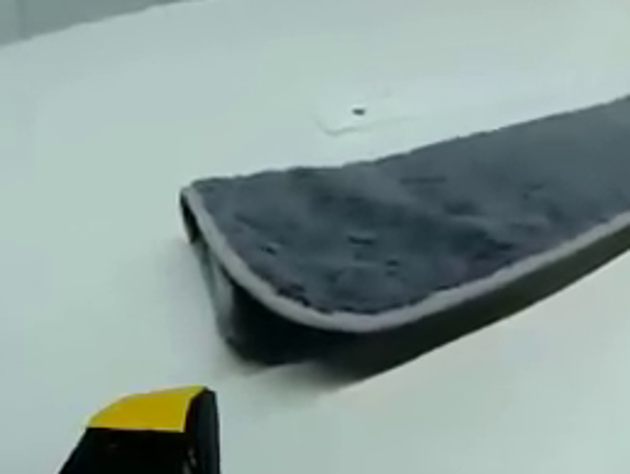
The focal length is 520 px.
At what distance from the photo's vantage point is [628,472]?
0.457 feet

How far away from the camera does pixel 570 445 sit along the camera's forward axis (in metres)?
0.154

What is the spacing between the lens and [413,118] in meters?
0.373

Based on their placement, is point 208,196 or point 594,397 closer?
point 594,397

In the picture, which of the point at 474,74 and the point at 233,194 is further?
the point at 474,74

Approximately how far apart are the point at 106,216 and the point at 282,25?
0.427 meters

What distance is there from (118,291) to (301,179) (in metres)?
0.112

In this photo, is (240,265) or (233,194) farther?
(233,194)

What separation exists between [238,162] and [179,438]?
0.255m

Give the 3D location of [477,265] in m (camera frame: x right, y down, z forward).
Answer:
(0.066, 0.012, 0.204)

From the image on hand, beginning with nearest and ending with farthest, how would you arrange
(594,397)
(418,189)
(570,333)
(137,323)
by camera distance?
(594,397), (570,333), (137,323), (418,189)

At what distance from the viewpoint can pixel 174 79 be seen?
0.489 meters

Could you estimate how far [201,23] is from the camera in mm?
682

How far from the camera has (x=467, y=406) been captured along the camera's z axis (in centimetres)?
17.7

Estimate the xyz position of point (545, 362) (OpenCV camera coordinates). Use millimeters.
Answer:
(87, 52, 185)

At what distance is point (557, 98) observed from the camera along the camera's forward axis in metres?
0.389

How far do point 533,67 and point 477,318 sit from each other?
0.353 m

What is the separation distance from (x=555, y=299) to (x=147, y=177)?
0.859 ft

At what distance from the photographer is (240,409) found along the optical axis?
7.44 inches

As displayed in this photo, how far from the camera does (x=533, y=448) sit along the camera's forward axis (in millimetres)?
157

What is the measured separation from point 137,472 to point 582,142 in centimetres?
30.3

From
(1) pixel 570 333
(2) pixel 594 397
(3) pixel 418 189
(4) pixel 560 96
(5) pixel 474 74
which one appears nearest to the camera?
(2) pixel 594 397

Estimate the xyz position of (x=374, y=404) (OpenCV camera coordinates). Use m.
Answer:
(0.019, 0.061, 0.184)
